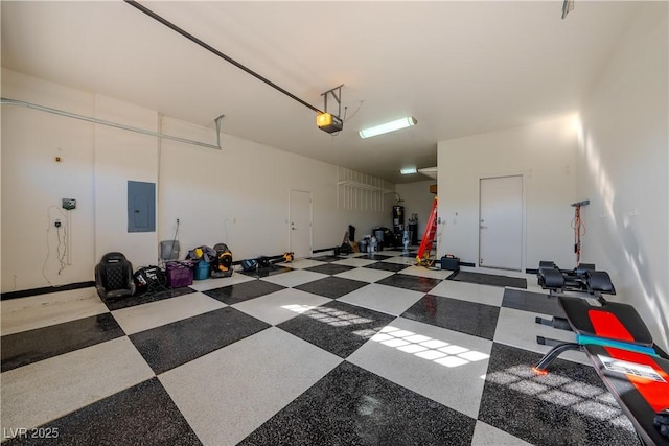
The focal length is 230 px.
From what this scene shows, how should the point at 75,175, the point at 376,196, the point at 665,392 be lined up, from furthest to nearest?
1. the point at 376,196
2. the point at 75,175
3. the point at 665,392

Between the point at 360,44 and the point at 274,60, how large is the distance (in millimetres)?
1087

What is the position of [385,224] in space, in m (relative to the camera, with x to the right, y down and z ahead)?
(2.47, 0.05, 11.27)

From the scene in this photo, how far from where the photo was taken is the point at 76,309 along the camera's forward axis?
318cm

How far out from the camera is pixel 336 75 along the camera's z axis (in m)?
3.22

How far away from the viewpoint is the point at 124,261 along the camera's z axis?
3773 millimetres

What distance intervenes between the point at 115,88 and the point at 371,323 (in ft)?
16.9

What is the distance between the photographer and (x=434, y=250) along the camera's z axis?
8523mm

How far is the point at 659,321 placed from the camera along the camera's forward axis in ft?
6.64

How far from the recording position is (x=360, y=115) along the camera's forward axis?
4457 millimetres

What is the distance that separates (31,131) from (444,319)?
6.25m

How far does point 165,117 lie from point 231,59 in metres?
2.67

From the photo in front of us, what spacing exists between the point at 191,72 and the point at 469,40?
357 centimetres

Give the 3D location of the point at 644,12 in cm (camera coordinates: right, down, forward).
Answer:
(296, -202, 222)

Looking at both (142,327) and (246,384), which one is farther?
(142,327)

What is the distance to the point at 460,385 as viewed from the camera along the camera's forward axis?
1696 mm

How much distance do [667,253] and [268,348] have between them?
3.49 metres

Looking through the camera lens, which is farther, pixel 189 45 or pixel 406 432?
pixel 189 45

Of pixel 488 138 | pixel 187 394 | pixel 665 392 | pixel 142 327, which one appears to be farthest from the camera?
pixel 488 138

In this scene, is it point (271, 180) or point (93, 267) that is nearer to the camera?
point (93, 267)

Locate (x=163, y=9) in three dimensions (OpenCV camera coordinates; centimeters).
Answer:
(-168, -210, 228)

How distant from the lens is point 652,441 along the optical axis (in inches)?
36.6

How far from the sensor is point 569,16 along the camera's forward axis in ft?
7.73
